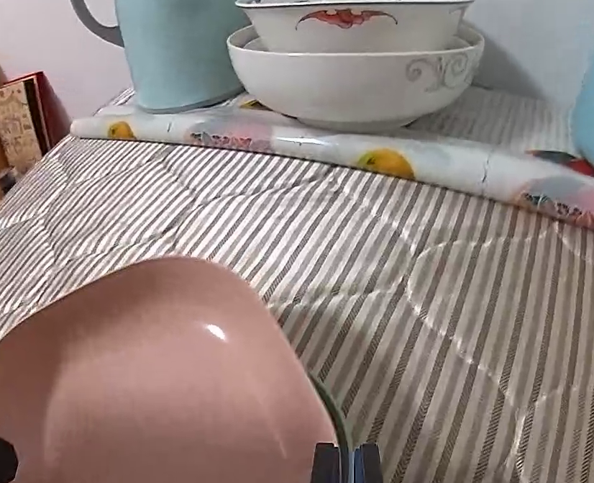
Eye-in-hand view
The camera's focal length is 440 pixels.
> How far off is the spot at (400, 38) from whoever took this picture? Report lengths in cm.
I'd estimate 26.2 cm.
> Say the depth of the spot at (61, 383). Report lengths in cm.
Estimated at 16.5 cm.
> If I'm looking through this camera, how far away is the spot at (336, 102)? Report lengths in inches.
Maybe 11.0 in.
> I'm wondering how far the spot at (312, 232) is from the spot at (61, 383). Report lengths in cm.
16.1 cm
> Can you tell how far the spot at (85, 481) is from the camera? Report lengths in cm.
Depth: 14.4 cm.
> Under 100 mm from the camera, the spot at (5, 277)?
Nope.
